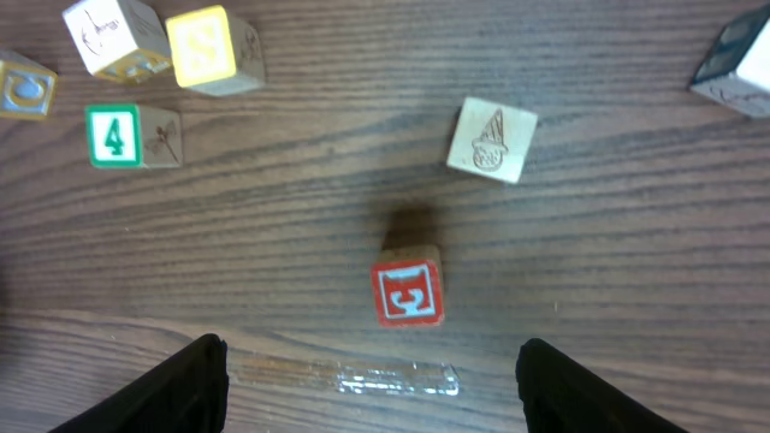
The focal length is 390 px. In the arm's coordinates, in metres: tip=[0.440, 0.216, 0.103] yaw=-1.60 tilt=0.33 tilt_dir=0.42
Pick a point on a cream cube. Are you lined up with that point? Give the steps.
Cream cube: at (496, 126)
Going straight down, the gripper lands at: (408, 271)
Error right in the image ≈ 0.035 m
Error up in the image ≈ 0.062 m
Image right, in the arm's axes = (cos(yaw), sin(yaw)) = (cos(-1.60), sin(-1.60)) = (-0.029, -1.000)
Image up, in the arm's axes = (-sin(yaw), cos(yaw)) = (1.000, -0.029)
Move = error right × image right + error up × image up = 0.035 × (-0.029, -1.000) + 0.062 × (1.000, -0.029) = (0.061, -0.037) m
Target = tip + move = (0.440, 0.216) + (0.061, -0.037) = (0.501, 0.179) m
Distance to move = √(0.061² + (-0.037)²) = 0.071 m
Lined up (within 0.02 m)? 0.071 ≥ 0.02, so no
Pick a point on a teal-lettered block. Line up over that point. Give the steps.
Teal-lettered block: at (135, 131)
Going straight down, the gripper lands at: (408, 271)
Error right in the image ≈ -0.133 m
Error up in the image ≈ 0.062 m
Image right, in the arm's axes = (cos(yaw), sin(yaw)) = (cos(-1.60), sin(-1.60)) = (-0.029, -1.000)
Image up, in the arm's axes = (-sin(yaw), cos(yaw)) = (1.000, -0.029)
Move = error right × image right + error up × image up = -0.133 × (-0.029, -1.000) + 0.062 × (1.000, -0.029) = (0.066, 0.131) m
Target = tip + move = (0.440, 0.216) + (0.066, 0.131) = (0.506, 0.347) m
Distance to move = √(0.066² + 0.131²) = 0.147 m
Already lined up (within 0.02 m)? 0.147 ≥ 0.02, so no
